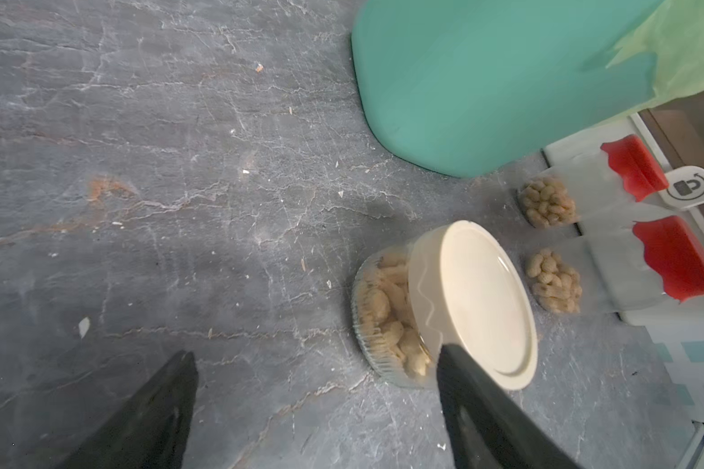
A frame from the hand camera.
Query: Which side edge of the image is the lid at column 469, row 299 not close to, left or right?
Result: left
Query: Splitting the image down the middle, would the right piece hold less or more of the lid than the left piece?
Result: more
